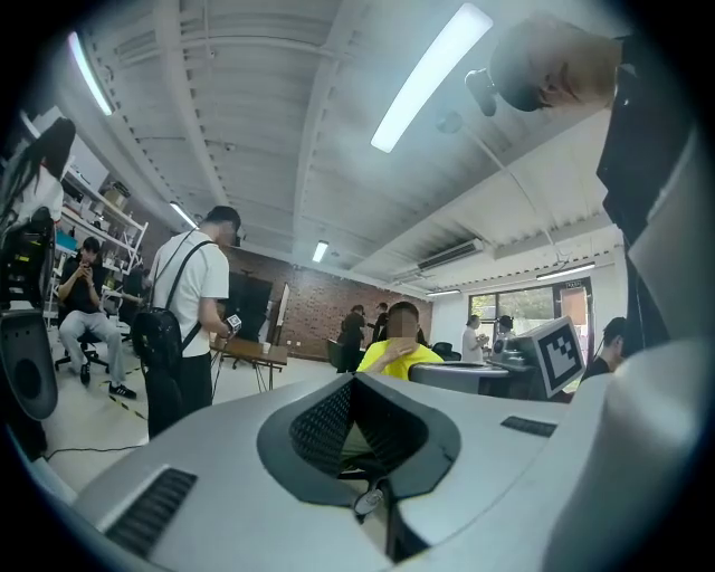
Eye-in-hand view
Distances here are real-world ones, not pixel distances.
The straight-line distance between point (249, 165) and point (394, 284) is four hundred sixty-four centimetres.
Of point (438, 137) and point (416, 254), nearest the camera position is point (438, 137).
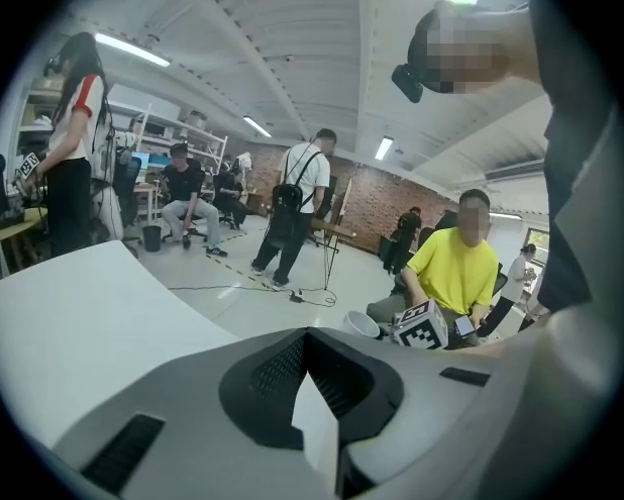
The straight-line distance between point (289, 174) and point (379, 236) is three hundred eighty-eight centimetres.
Of point (230, 204) and point (325, 130), nearest the camera position is point (325, 130).
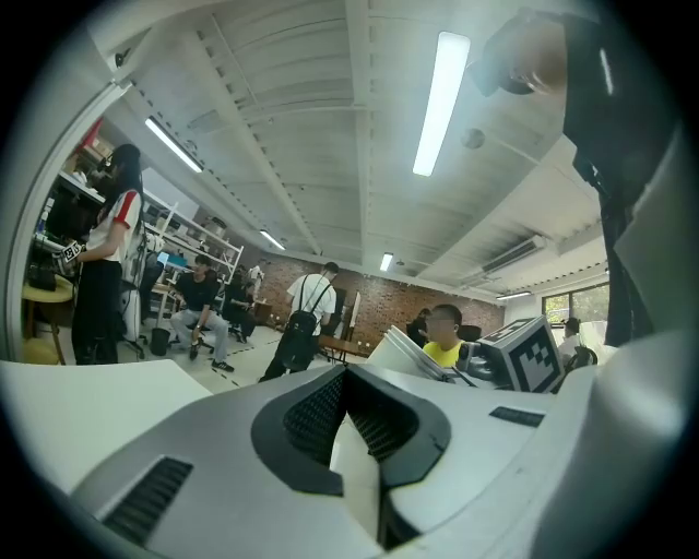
The straight-line distance between point (227, 312) and point (459, 192) is four hundred thirty-five centimetres.
Of point (210, 317) and point (260, 211), nearest the camera position is point (210, 317).
